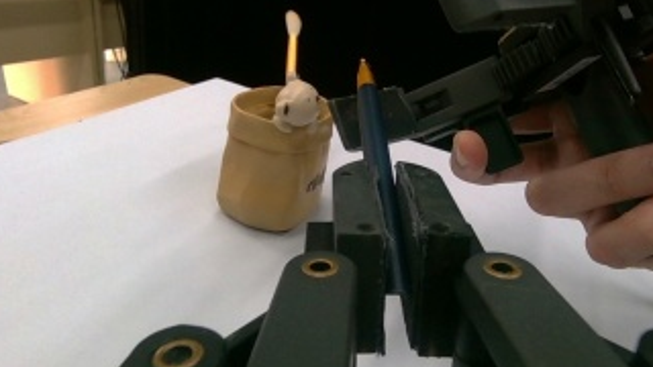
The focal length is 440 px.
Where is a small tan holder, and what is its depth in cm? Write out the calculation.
Location: (274, 162)
Endpoints: (226, 151), (324, 166)
Size in the image = √((324 − 226)² + (166 − 151)²) = 99 px
Actual size ≈ 6.6 cm
Depth = focal length × actual size ÷ size in the image = 440 × 6.6 ÷ 99 = 29.3 cm
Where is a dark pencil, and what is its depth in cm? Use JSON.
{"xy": [372, 133], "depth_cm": 13.9}
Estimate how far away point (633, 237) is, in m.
0.162
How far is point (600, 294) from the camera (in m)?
0.304
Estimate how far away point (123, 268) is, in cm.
25.1
